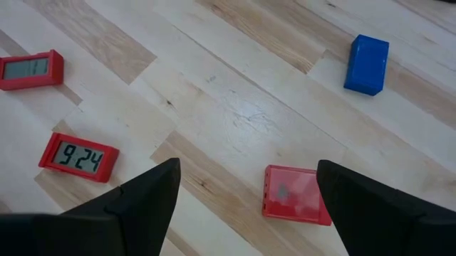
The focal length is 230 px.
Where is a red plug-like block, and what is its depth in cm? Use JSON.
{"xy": [293, 203], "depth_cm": 19.6}
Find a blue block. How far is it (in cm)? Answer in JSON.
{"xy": [365, 79], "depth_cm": 24.1}
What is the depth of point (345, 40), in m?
0.274
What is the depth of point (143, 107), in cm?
24.9
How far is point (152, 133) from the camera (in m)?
0.241
